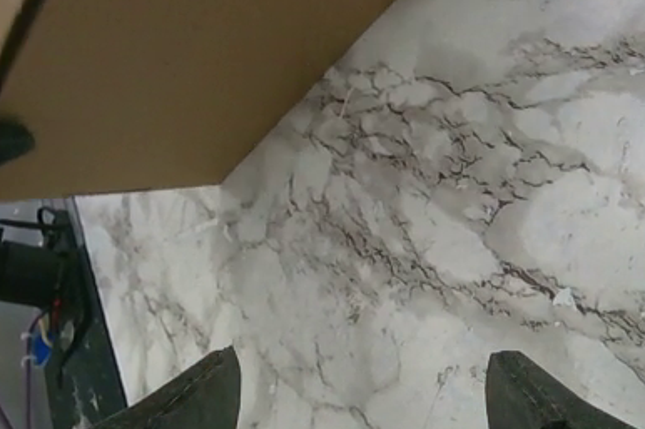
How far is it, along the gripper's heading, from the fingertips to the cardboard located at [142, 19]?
19.2 centimetres.
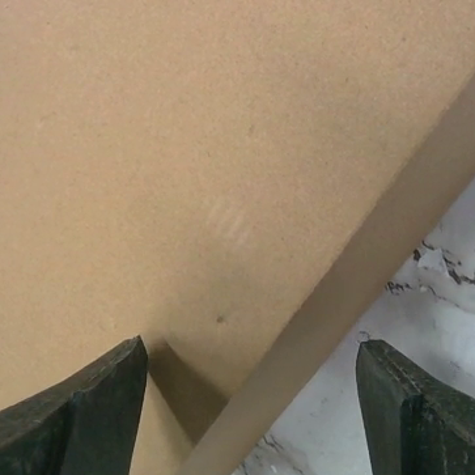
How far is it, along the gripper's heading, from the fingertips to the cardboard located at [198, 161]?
3.2 centimetres.
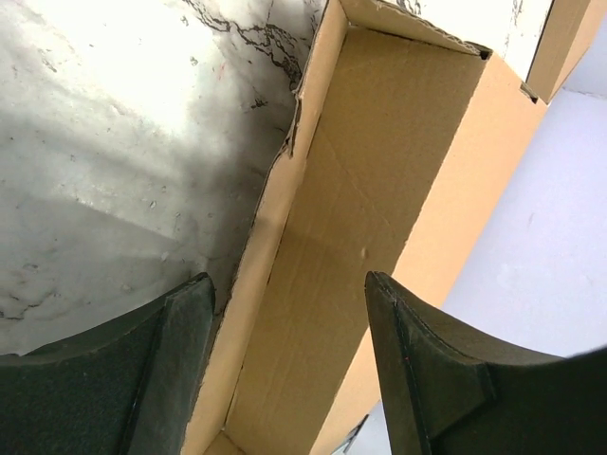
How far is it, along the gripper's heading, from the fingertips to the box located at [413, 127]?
3.9 centimetres.
